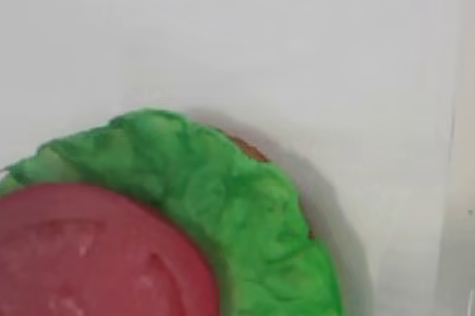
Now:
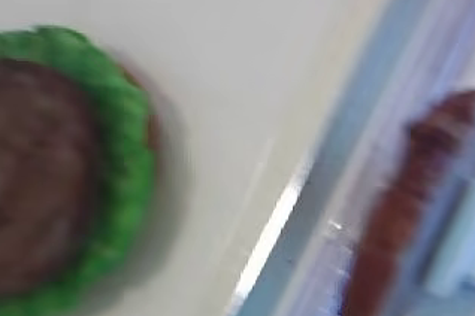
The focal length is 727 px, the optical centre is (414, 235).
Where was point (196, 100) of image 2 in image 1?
[333, 149]
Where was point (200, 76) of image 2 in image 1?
[328, 117]
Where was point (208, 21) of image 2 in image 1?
[314, 43]
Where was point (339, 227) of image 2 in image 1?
out of view
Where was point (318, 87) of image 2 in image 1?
out of view
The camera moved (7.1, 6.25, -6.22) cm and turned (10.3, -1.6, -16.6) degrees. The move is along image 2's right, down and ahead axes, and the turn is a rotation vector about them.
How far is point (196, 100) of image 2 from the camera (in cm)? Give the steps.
In image 1: (333, 149)
Lens distortion: small
Corrected for the turn = (333, 149) rotated by (-10.3, 1.6, 16.6) degrees = (363, 262)
Parallax in x = 363 - 196 = 167 px
Pixels from centre = 363 - 414 = -51 px
Depth = (focal length * move right - pixels from centre * move ahead) / parallax = (727 * 7.1 - (-51) * (-6.22)) / 167 = (5161.7 - 317.22) / 167 = 4844.48 / 167 = 29.0 cm
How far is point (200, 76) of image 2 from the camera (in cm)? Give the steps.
In image 1: (328, 117)
Lens distortion: small
Corrected for the turn = (328, 117) rotated by (-10.3, 1.6, 16.6) degrees = (367, 231)
Parallax in x = 367 - 200 = 167 px
Pixels from centre = 367 - 414 = -47 px
Depth = (focal length * move right - pixels from centre * move ahead) / parallax = (727 * 7.1 - (-47) * (-6.22)) / 167 = (5161.7 - 292.34) / 167 = 4869.36 / 167 = 29.2 cm
